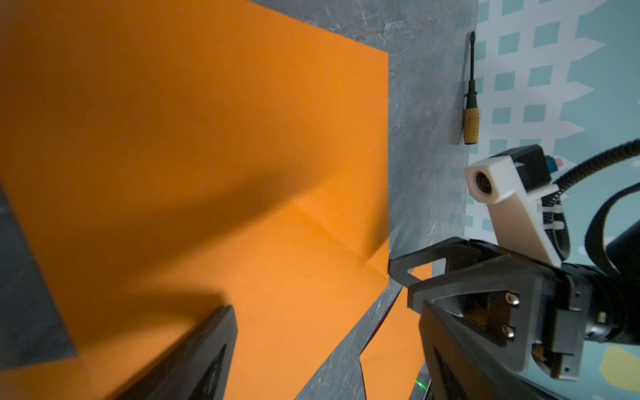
- In the picture, is moving to the screwdriver at pixel (472,113) from the centre a move away from or towards the right edge?
- towards
- Rotating the image by a half turn, which half holds the screwdriver at pixel (472,113), left or right?
- left
